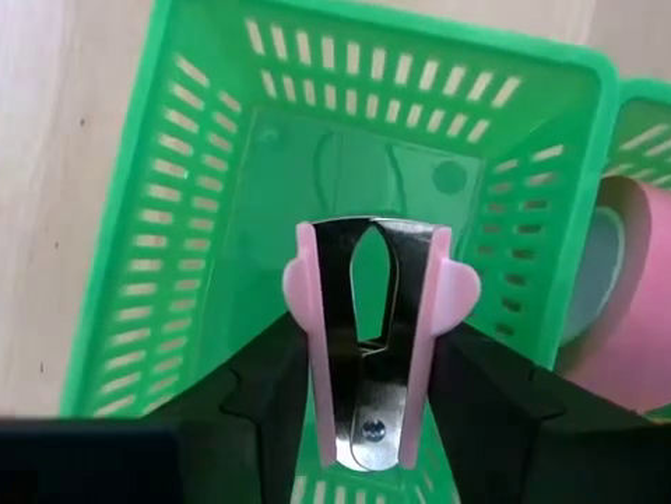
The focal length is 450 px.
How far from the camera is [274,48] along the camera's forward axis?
128 mm

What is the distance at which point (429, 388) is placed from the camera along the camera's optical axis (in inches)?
3.89

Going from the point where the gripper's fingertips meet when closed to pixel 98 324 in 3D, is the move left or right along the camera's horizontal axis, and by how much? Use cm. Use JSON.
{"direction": "left", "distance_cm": 6.8}

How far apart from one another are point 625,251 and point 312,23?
0.324 ft

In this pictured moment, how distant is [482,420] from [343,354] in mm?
29

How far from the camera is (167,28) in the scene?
0.368 ft

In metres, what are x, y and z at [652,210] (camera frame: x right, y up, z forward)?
(0.079, 0.010, 0.114)

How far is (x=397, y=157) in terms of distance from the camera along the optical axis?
0.539 feet

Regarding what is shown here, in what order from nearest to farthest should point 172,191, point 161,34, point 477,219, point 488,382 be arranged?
point 488,382
point 161,34
point 172,191
point 477,219

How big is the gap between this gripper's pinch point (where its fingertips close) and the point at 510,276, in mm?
46

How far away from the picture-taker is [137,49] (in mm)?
167

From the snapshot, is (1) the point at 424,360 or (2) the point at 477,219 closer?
(1) the point at 424,360

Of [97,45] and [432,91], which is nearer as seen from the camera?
[432,91]

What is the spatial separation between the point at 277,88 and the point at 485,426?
121mm

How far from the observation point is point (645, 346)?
11.2cm

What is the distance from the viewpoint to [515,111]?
129mm

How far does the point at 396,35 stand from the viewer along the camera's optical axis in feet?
0.374

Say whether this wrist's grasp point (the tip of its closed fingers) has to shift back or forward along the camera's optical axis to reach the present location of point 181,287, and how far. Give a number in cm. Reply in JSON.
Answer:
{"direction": "forward", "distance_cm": 4.1}

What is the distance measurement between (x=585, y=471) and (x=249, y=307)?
0.130 m

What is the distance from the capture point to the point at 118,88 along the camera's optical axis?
0.168 meters

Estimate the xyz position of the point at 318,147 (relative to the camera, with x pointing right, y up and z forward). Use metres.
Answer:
(-0.006, 0.038, 0.165)

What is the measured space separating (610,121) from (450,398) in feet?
0.238

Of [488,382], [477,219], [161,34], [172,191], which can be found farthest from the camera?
[477,219]

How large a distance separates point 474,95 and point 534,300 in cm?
6.0

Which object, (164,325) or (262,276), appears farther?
(262,276)

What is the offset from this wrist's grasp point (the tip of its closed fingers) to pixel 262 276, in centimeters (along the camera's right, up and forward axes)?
(-3.5, 1.0, 5.6)

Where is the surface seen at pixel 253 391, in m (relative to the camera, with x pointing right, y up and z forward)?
(-0.012, -0.020, 0.065)
